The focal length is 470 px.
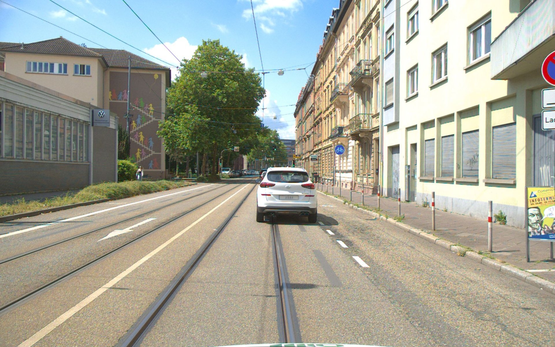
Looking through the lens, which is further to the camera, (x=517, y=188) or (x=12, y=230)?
(x=517, y=188)

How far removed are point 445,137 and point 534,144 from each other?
20.8 ft

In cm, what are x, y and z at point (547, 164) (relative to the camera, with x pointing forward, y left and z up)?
(1185, -675, 16)

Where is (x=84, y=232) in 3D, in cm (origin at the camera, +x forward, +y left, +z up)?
(1121, 475, -142)

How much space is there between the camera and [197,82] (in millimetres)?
55844

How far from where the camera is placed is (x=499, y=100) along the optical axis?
14286 mm

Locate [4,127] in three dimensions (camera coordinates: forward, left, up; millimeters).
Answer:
(23370, 13879, 2082)

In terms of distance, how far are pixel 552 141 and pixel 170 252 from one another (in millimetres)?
9565

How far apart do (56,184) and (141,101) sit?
33617 mm

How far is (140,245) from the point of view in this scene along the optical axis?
923 cm

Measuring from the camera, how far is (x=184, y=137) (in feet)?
187

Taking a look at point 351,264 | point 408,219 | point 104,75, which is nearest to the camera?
point 351,264

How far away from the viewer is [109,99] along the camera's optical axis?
197ft

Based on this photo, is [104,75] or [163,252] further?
[104,75]

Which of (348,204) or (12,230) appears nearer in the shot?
(12,230)

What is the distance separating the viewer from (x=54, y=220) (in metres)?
14.2

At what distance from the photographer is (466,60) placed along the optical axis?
1635cm

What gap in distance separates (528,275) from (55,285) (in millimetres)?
6889

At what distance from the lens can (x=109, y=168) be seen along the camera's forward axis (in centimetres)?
3882

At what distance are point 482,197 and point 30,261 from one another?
12.9m

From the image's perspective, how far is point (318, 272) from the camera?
285 inches

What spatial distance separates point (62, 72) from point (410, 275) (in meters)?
55.6

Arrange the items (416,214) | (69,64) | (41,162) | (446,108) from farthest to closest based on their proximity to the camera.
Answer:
(69,64) → (41,162) → (446,108) → (416,214)
